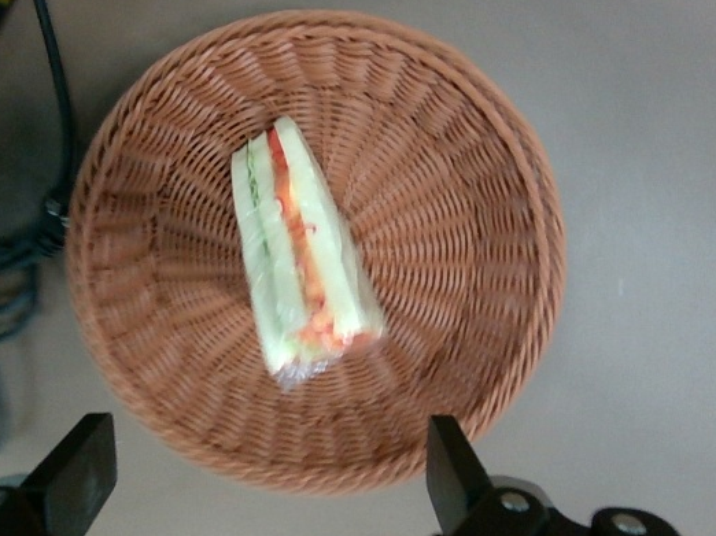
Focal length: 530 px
Measured from the fingertips, the wedge located at <301, 251> is 11.3 centimeters away.
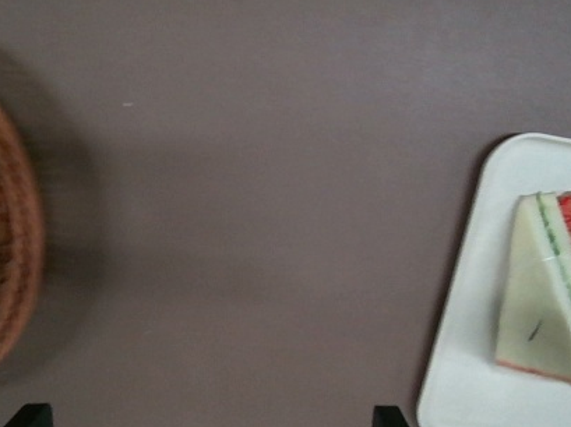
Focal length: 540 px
Measured from the fingertips, the tray located at <478, 401> is 36.0 centimeters away.
